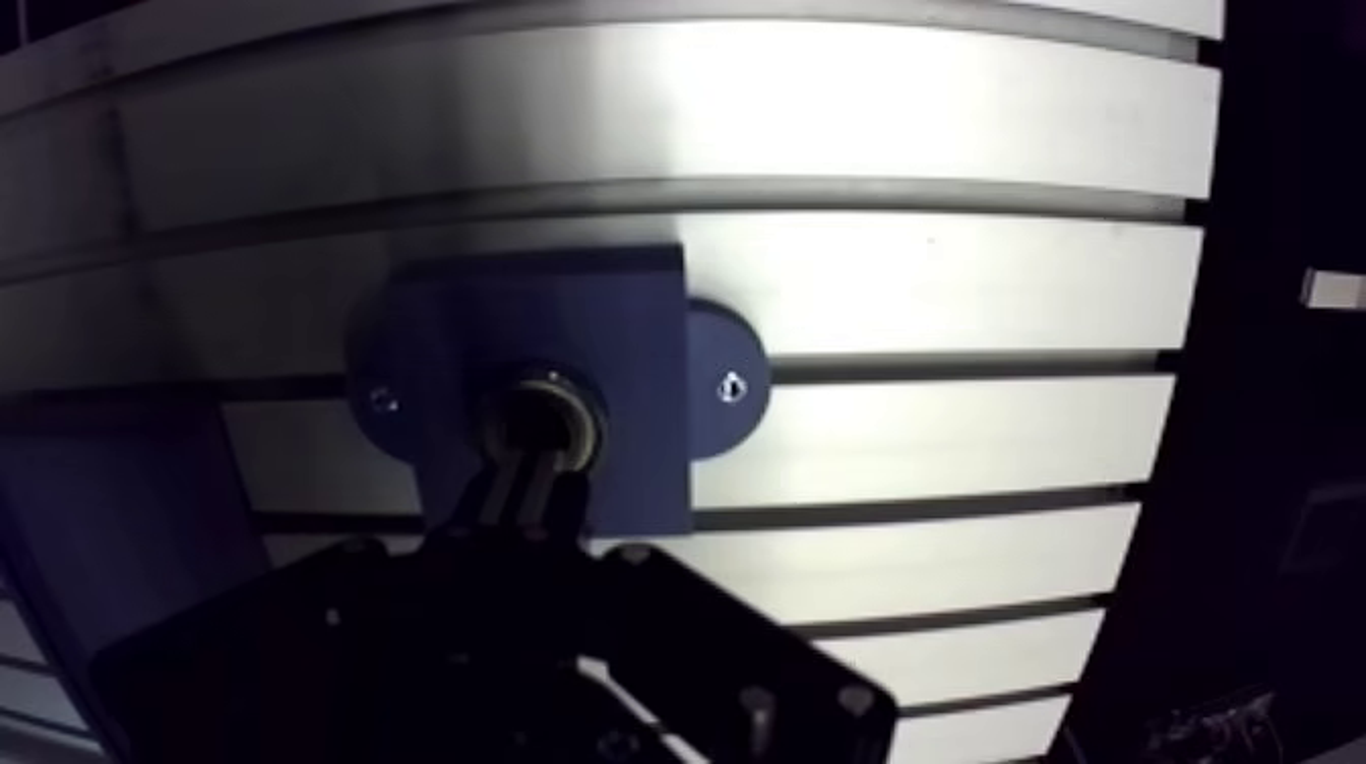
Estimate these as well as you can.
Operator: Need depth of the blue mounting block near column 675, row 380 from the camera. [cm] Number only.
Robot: 18.9
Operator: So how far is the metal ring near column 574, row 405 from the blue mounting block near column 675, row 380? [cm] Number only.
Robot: 2.5
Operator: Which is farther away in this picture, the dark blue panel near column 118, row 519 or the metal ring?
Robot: dark blue panel
